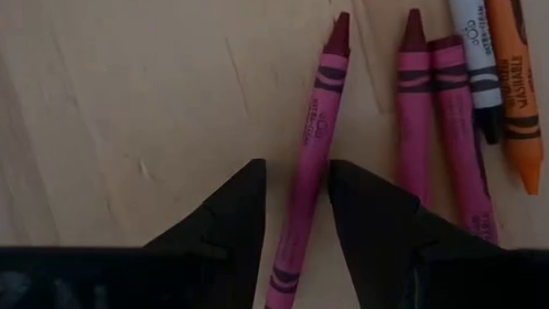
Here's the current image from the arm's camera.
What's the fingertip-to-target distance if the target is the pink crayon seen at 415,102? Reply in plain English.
Straight-line range from the fingertips to the pink crayon seen at 415,102: 3.8 cm.
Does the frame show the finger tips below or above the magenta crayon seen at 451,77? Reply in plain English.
The finger tips appear below the magenta crayon seen at 451,77 in the frame.
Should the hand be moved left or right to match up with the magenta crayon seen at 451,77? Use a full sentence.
Relative to the end effector, the magenta crayon seen at 451,77 falls on the right.
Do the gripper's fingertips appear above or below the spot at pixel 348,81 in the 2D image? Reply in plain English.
The gripper's fingertips appear below the spot at pixel 348,81 in the 2D image.
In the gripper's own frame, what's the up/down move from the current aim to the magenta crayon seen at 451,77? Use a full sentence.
The tool-frame vertical offset from the gripper line to the magenta crayon seen at 451,77 comes out to 3.2 cm up.
